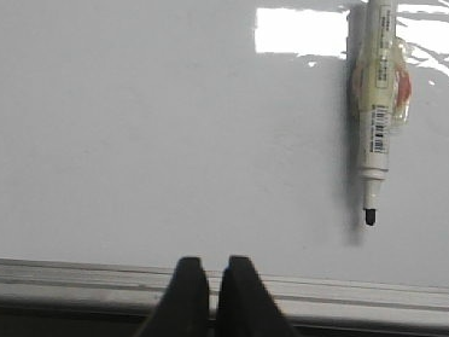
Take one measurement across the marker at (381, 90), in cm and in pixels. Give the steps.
Real size ≈ 1.8 cm
Endpoints: (359, 89), (397, 92)
Apparent size = √((397 - 359)² + (92 - 89)²) = 38 px
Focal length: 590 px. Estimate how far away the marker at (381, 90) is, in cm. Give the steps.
Depth = focal length × real size / apparent size = 590 × 1.8 / 38 = 27.9 cm
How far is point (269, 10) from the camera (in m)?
0.329
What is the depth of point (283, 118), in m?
0.310
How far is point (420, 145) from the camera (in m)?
0.308
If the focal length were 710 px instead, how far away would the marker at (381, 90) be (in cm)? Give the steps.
Depth = focal length × real size / apparent size = 710 × 1.8 / 38 = 33.6 cm
